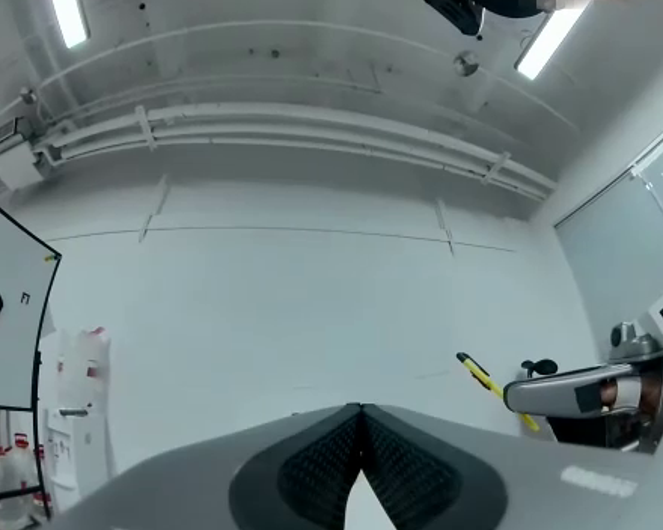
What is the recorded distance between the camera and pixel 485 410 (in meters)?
1.158

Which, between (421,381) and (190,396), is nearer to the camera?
(190,396)

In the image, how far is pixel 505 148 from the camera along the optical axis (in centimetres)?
192.4

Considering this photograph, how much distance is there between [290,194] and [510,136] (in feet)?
7.423

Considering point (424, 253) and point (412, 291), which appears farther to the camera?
point (424, 253)

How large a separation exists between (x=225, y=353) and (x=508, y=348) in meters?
2.039

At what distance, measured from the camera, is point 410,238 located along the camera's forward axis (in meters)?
1.757

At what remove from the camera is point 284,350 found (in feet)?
4.078

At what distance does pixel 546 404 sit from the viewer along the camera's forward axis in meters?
0.106

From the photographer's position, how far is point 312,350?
1.260m

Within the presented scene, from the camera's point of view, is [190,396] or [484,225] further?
[484,225]

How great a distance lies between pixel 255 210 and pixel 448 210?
5.586 ft

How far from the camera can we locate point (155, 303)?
4.158 feet

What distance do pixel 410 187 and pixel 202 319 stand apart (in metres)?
2.021

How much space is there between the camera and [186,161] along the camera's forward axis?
1882mm

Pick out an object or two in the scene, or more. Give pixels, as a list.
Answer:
- knife (481, 374)

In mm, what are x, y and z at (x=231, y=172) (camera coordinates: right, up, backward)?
(-852, 798, -1859)

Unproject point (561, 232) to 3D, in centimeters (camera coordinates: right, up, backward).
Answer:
(241.7, 44.9, -175.3)
